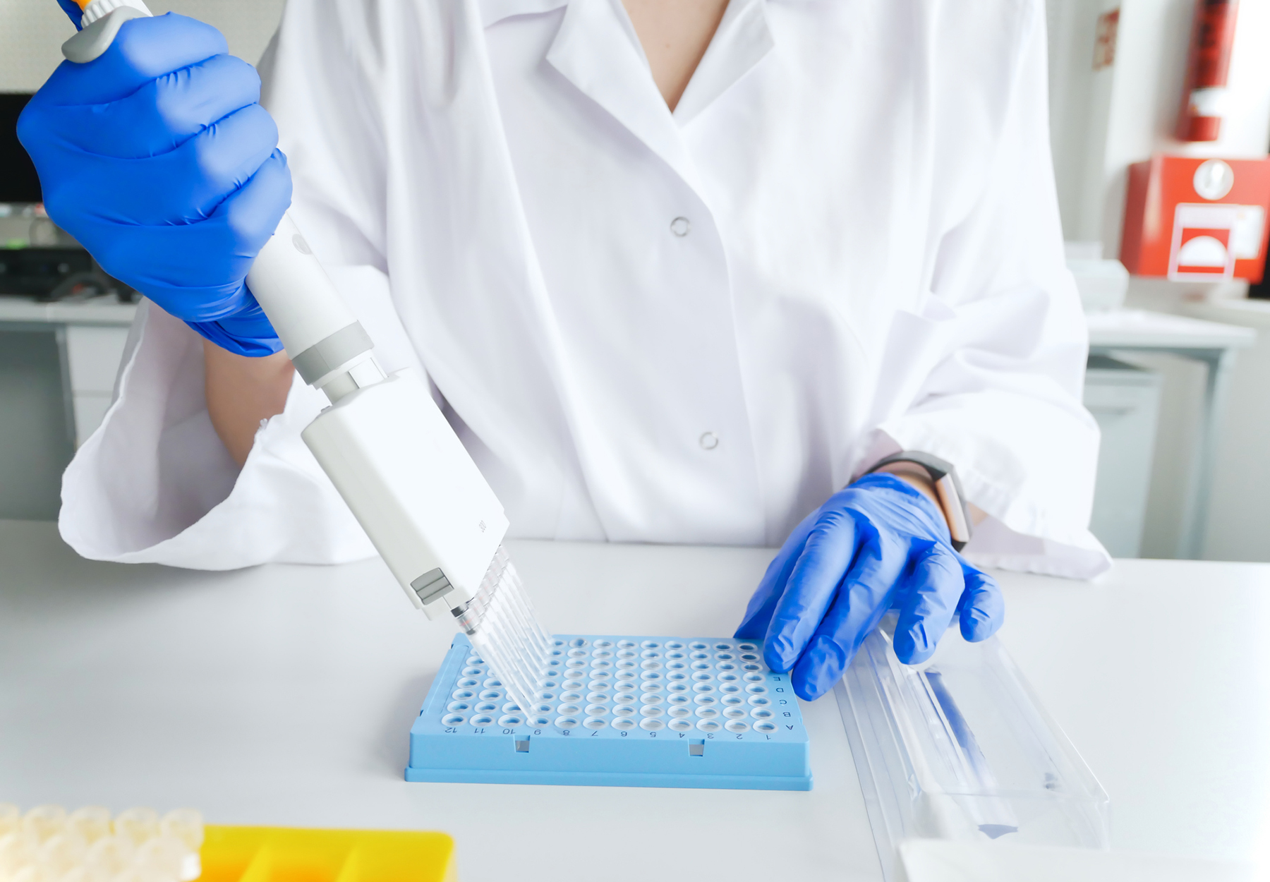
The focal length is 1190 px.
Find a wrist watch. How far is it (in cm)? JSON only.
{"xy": [941, 491], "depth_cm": 56.2}
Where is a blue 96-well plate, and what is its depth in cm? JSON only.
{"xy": [615, 718], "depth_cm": 38.1}
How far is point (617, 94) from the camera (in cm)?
57.7
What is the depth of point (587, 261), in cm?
59.9
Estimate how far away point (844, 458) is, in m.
0.62
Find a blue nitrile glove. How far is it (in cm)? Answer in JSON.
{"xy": [165, 172], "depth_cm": 38.0}
